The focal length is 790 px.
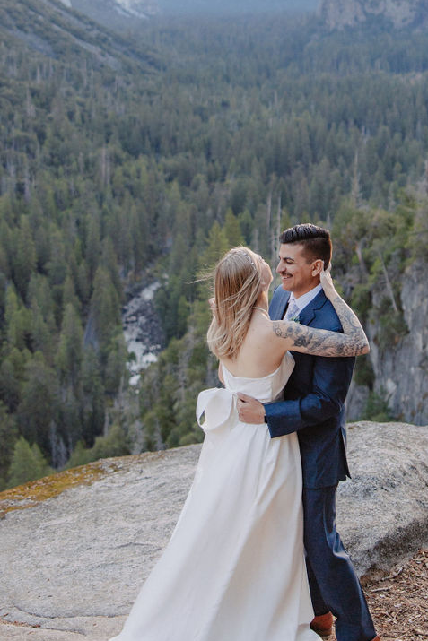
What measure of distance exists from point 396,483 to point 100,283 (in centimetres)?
6129

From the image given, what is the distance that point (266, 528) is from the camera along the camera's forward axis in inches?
197

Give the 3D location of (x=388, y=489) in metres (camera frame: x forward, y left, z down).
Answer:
(7.94, -1.64, 1.55)

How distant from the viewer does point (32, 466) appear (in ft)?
132

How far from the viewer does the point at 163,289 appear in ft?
234

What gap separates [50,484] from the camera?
408 inches

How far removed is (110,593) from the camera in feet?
24.0

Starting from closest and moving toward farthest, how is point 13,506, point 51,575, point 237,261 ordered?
point 237,261 < point 51,575 < point 13,506

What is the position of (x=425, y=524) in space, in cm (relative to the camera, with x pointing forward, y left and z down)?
(754, -187, 178)

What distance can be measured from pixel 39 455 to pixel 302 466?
129 ft

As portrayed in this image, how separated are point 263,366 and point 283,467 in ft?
2.09

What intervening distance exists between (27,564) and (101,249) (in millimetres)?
68204

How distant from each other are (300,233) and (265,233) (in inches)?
2971

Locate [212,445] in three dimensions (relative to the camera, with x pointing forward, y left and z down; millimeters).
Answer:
(5135, 20, 761)

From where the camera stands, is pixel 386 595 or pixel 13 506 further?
pixel 13 506

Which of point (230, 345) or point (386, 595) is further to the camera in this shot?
point (386, 595)

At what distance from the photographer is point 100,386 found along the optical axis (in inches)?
2177

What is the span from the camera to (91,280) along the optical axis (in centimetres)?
7355

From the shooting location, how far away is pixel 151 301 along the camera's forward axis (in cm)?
7734

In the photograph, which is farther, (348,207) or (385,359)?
(348,207)

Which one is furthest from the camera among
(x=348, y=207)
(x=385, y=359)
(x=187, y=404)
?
(x=348, y=207)

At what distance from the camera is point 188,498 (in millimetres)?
5105

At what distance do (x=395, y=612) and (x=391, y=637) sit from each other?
40 cm
